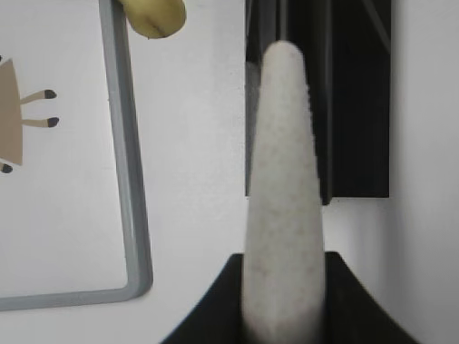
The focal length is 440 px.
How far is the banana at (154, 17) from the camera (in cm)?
24.6
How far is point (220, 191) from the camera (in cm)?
25.5
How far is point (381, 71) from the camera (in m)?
0.239
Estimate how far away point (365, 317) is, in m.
0.086
